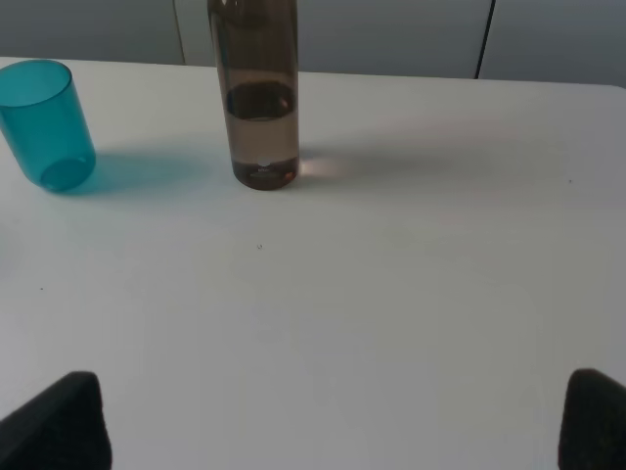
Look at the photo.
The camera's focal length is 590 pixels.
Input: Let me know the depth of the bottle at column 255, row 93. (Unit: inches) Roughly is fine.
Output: The bottle at column 255, row 93 sits about 18 inches away.
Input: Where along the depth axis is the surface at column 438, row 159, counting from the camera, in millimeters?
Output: Looks like 562 millimeters.
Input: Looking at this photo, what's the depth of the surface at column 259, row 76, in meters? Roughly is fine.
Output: Looks like 0.45 meters.
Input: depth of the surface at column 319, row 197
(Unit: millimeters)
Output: Maybe 528 millimeters.
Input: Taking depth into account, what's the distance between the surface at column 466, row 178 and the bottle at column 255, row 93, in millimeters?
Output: 212 millimeters or so.
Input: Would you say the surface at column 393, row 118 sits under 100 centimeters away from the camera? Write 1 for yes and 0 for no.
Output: 1
